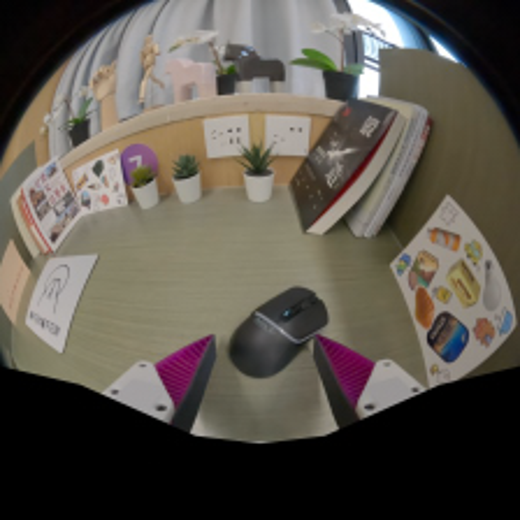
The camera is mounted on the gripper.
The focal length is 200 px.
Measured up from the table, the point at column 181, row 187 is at 39 mm.
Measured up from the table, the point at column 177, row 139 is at 127 mm.
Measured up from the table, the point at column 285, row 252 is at 0 mm.
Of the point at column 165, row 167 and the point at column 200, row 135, the point at column 200, row 135 is higher.
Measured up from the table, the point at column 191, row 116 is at 171 mm.
